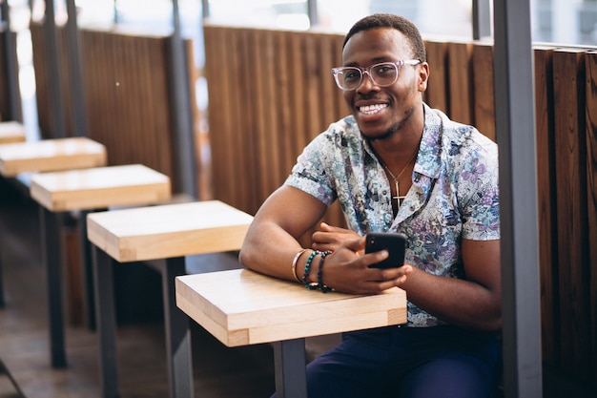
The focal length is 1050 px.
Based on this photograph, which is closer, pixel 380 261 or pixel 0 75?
pixel 380 261

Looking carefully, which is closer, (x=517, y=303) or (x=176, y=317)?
(x=517, y=303)

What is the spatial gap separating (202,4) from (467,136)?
3381 mm

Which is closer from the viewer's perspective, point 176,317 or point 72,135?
point 176,317

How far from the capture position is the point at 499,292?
2.40 meters

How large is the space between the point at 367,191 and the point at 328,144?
0.62ft

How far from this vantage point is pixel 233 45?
17.0 ft

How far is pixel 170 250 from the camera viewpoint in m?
3.19

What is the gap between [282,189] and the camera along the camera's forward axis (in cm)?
276

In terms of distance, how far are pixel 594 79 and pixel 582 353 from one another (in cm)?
75

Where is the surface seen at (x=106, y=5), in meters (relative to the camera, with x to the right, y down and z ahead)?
(-1.49, -1.50, 8.09)

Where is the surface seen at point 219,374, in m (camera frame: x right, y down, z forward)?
(-0.33, 0.74, 4.40)

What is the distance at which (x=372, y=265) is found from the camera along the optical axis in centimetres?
220

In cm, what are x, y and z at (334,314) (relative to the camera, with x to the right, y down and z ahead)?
(7, 24, 219)

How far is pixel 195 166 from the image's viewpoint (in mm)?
6133

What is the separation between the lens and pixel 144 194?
169 inches

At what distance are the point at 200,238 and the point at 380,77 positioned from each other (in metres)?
0.93

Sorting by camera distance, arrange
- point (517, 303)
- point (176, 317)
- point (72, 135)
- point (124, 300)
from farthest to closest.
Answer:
point (72, 135) > point (124, 300) > point (176, 317) > point (517, 303)

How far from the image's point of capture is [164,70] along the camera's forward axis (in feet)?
20.3

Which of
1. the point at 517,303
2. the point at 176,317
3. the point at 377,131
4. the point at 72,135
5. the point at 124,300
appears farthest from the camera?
the point at 72,135

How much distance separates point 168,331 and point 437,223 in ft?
3.49

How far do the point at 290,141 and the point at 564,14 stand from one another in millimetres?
11199

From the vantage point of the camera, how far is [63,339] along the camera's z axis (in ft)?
15.3
